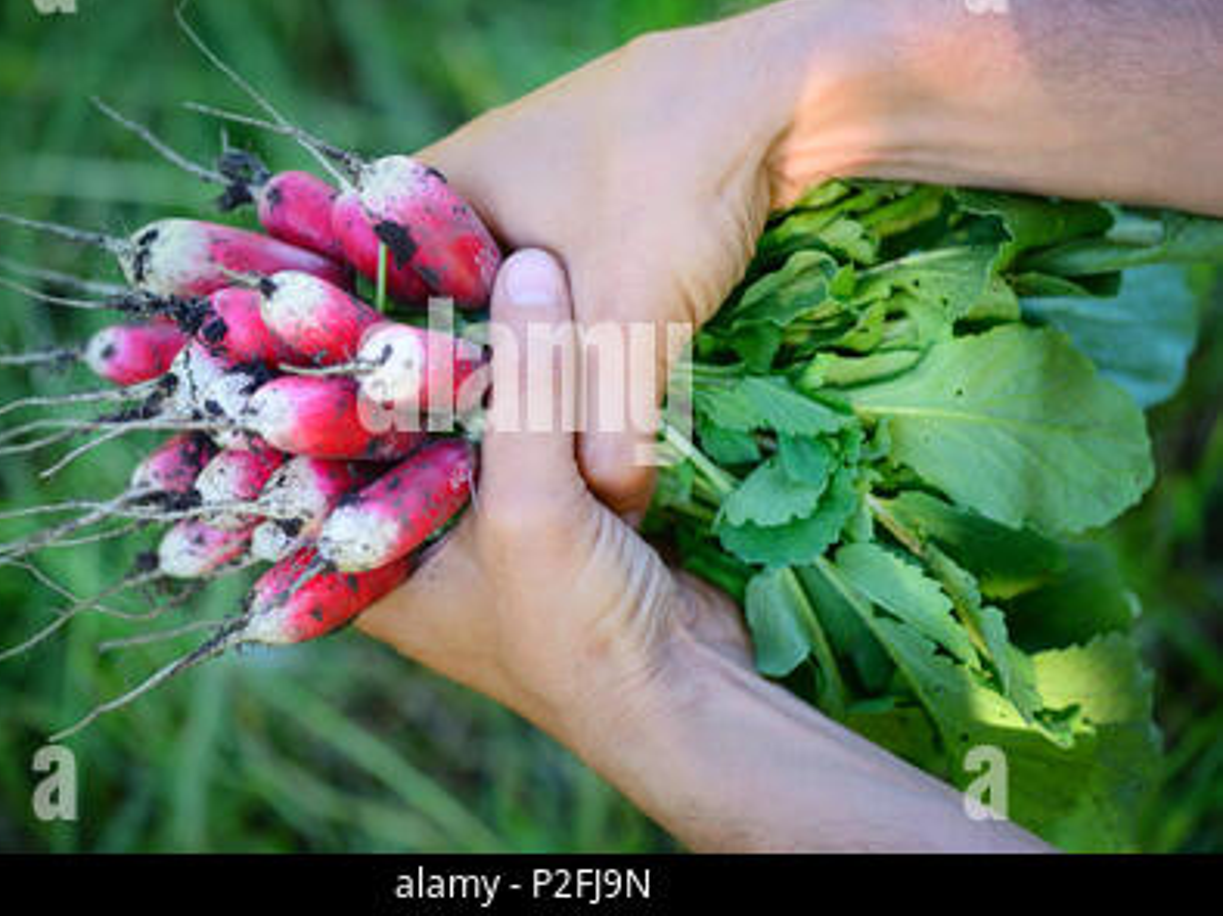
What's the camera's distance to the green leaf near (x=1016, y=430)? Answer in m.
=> Seen from the camera, the green leaf near (x=1016, y=430) lies at a depth of 0.471 meters.
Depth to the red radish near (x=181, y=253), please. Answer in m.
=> The z-distance from the camera to the red radish near (x=181, y=253) is 0.459 meters.
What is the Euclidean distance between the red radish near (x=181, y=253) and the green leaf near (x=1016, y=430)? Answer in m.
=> The 3D distance between the red radish near (x=181, y=253) and the green leaf near (x=1016, y=430) comes to 0.255 meters.
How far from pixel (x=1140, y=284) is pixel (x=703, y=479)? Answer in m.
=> A string stretched from pixel (x=703, y=479) to pixel (x=1140, y=284) would measure 0.184 meters.
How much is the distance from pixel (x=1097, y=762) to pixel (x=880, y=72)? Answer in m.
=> The estimated distance from pixel (x=880, y=72) to pixel (x=1097, y=762) is 0.223 meters.
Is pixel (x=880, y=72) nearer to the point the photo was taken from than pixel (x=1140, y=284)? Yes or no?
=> Yes.
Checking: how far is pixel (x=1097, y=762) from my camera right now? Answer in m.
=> The camera sees pixel (x=1097, y=762) at a depth of 0.485 meters.
